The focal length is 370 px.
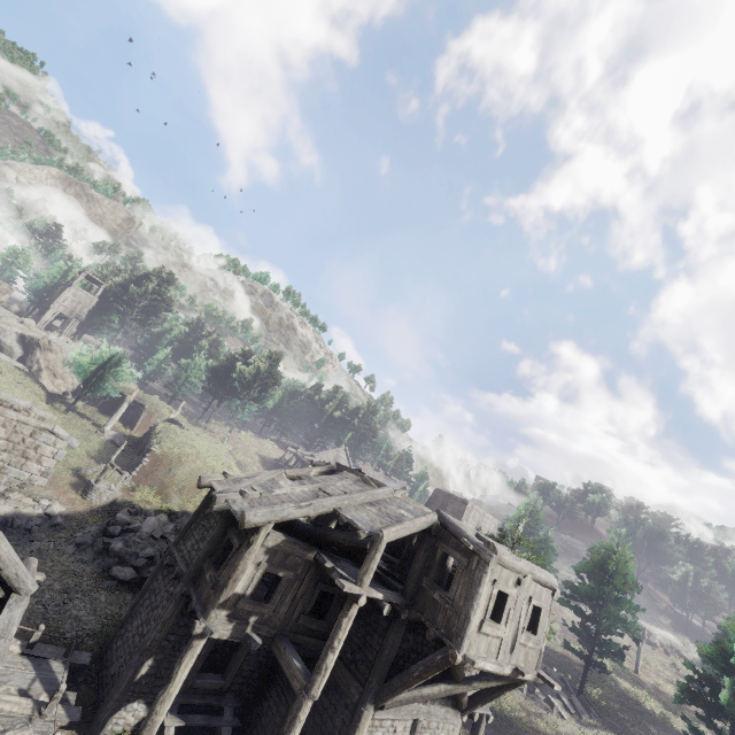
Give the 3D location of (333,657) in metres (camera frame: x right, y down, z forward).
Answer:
(-0.96, 8.18, 10.37)

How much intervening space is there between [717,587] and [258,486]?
86.6m

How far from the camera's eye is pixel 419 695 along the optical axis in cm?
1135

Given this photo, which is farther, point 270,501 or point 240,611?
point 270,501

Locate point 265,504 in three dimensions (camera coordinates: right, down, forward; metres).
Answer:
(-3.59, 4.85, 12.98)

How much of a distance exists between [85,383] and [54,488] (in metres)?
15.7

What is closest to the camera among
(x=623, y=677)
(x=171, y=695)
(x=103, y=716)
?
(x=171, y=695)

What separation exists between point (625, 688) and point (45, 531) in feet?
143

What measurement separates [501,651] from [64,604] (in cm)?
1670

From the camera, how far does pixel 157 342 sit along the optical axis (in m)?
61.2

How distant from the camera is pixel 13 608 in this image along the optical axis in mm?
8812

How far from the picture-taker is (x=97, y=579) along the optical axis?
16.7m

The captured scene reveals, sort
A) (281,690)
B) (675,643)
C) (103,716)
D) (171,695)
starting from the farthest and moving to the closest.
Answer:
(675,643)
(281,690)
(103,716)
(171,695)

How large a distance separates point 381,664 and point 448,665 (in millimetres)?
2300

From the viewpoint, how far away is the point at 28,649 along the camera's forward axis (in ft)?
38.2

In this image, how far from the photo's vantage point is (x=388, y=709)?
11133mm

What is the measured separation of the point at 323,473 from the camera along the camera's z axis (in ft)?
59.3

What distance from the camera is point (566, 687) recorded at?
24359mm

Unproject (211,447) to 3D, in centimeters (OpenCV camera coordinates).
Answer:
(-1368, 702, 3231)

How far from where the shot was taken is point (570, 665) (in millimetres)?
30141

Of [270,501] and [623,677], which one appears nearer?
[270,501]

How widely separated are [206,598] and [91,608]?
7.87 meters
